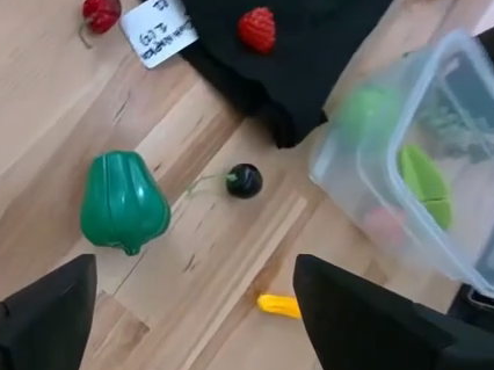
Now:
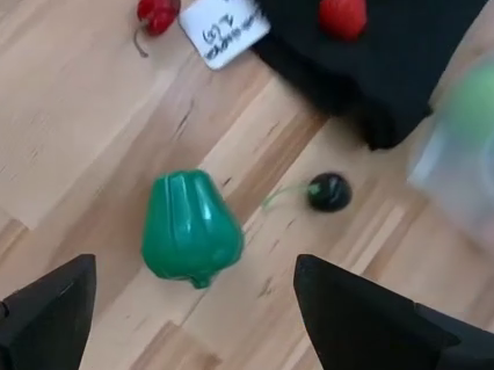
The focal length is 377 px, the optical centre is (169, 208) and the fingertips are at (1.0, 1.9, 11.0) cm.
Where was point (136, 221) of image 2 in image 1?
[75, 194]
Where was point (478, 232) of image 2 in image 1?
[362, 222]
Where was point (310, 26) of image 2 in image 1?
[230, 39]
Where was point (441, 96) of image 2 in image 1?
[334, 108]
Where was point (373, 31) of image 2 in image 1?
[281, 49]
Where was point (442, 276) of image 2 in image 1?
[337, 256]
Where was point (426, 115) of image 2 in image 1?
[322, 122]
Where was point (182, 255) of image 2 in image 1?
[116, 223]
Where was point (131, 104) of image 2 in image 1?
[75, 91]
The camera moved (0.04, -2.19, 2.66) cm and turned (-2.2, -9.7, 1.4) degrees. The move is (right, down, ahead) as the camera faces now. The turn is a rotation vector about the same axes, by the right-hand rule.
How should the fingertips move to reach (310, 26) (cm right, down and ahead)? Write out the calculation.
Same point in image 1: (230, 39)
Lens distortion: small
Without the rotation = (230, 39) rotated by (2.2, 9.7, -1.4) degrees = (295, 11)
Shift in x = 295 - 310 = -15 px
Pixels from centre = 295 - 169 = 126 px
Depth = (focal length * move right - pixels from centre * move ahead) / shift = (377 * 0.04 - 126 * 2.66) / (-15) = (15.08 - 335.16) / (-15) = -320.08 / (-15) = 21.3 cm
Right of the camera = (x - centre x) * depth / focal length = (310 - 169) * 21.3 / 377 = 8.0 cm
Down from the camera = (y - centre y) * depth / focal length = (26 - 208) * 21.3 / 377 = -10.3 cm
Offset = (right, down, depth) - fingertips = (8.0, -10.3, 21.3) - (1.0, 1.9, 11.0) = (7.0, -12.2, 10.3) cm
Is that point where the fingertips would close? no
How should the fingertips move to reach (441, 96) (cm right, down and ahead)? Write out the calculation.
Same point in image 1: (334, 108)
Lens distortion: small, but there's too little parallax to triangulate reliably
Depth ~ 24.4 cm
Right of the camera ~ 17.8 cm
Down from the camera ~ -7.3 cm
Offset = (right, down, depth) - fingertips = (17.8, -7.3, 24.4) - (1.0, 1.9, 11.0) = (16.8, -9.2, 13.4) cm
Is that point where the fingertips would close? no
